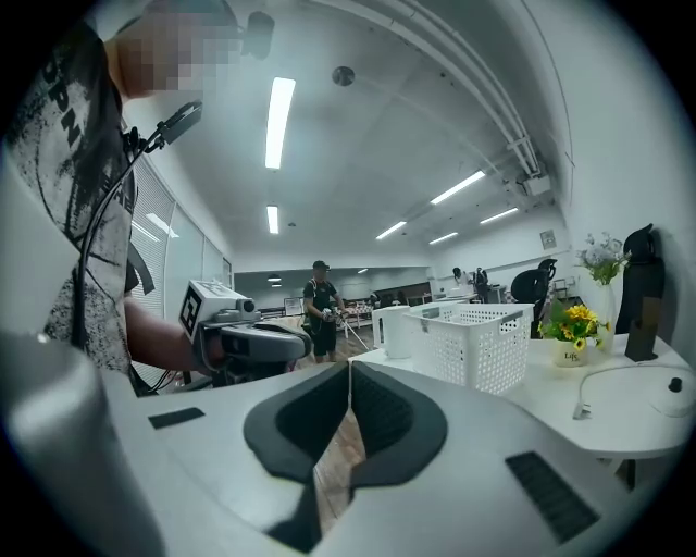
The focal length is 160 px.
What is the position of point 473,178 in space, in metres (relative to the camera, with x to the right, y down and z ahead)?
(2.216, -1.815, 2.249)

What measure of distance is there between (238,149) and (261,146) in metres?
0.414

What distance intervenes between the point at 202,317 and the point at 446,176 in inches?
187.64

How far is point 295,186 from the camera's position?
11.173ft

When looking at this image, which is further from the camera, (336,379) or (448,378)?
(448,378)

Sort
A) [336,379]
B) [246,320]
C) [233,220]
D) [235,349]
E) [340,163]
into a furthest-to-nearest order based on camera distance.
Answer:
1. [233,220]
2. [340,163]
3. [246,320]
4. [235,349]
5. [336,379]

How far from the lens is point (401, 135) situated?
225.7 cm

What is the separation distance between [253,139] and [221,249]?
8.428 feet

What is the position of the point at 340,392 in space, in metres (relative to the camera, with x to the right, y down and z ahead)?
(-0.006, 0.072, 0.095)

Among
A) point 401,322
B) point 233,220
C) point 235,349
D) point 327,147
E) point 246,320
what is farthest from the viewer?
point 233,220

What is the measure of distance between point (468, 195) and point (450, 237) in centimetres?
223.0

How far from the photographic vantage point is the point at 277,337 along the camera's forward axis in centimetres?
15.6

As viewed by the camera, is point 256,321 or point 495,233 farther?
point 495,233

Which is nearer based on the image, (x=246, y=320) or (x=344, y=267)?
(x=246, y=320)

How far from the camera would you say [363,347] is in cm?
340.2

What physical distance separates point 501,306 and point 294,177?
12.908ft

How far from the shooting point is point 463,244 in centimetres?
542.9

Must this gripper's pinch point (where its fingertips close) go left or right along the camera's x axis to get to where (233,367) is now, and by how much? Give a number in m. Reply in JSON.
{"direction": "left", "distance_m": 0.139}

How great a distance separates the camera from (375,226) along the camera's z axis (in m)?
5.937

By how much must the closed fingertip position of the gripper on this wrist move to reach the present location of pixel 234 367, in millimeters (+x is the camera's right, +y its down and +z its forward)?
(-138, 56, 62)

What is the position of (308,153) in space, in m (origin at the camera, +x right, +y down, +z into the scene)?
(-0.760, -2.342, 2.560)

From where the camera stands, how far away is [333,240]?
5.685 m

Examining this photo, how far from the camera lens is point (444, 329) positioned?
346 millimetres

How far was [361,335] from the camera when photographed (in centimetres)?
443.2

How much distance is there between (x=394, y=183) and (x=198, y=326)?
4.418 meters

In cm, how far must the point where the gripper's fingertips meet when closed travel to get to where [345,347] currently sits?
374.8

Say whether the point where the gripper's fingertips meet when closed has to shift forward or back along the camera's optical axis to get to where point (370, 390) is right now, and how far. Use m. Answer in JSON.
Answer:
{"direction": "back", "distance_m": 0.022}
